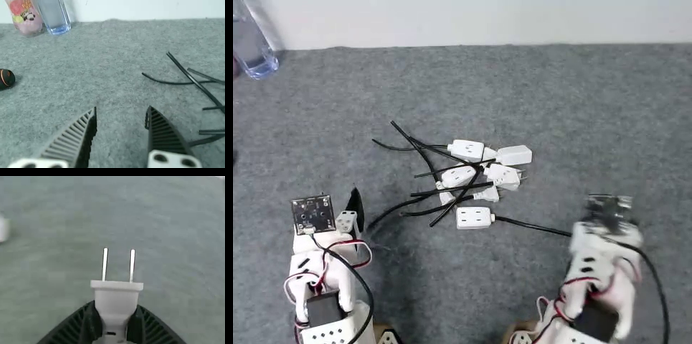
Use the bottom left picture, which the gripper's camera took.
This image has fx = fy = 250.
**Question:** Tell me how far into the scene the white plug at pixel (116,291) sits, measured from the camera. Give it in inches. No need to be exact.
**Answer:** Its depth is about 5 in.

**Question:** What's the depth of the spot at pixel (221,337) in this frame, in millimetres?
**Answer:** Somewhere near 281 mm.

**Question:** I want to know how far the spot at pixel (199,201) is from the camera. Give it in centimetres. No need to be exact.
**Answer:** It's about 45 cm away.

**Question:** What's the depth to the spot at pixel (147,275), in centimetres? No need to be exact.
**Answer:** Roughly 30 cm from the viewpoint.

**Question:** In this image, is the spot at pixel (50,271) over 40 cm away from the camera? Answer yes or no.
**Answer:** No

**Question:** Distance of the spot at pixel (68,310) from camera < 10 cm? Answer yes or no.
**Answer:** No

